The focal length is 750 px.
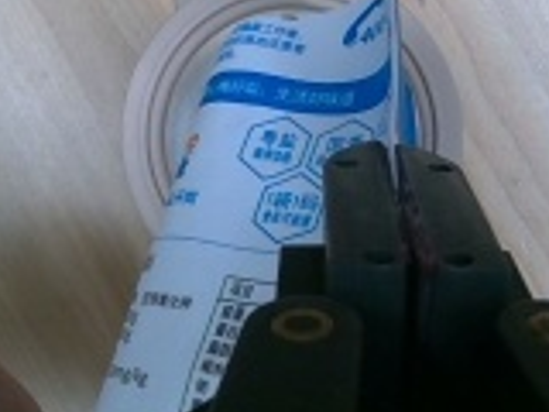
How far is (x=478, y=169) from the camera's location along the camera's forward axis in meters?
0.261

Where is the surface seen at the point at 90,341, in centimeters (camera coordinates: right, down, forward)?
(-6.5, 4.8, 27.2)

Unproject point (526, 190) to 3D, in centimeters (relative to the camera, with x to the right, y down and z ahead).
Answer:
(9.0, -0.6, 26.1)

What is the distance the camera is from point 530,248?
0.262 meters

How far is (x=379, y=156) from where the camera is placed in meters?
0.120

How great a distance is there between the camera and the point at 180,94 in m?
0.175

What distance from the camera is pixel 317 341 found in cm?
7.1

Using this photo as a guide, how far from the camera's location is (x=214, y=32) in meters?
0.173

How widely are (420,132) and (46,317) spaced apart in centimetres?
16.3

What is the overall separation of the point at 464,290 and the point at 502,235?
7.57 inches

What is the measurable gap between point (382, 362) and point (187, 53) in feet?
0.358

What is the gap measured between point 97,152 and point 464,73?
133mm

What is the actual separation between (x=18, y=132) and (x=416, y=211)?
0.208 m

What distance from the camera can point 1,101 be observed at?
0.881ft

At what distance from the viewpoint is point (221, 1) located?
170mm

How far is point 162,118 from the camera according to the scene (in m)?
0.174

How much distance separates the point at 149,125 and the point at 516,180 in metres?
0.144

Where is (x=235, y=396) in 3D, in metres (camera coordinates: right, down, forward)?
(-0.003, 0.016, 0.064)
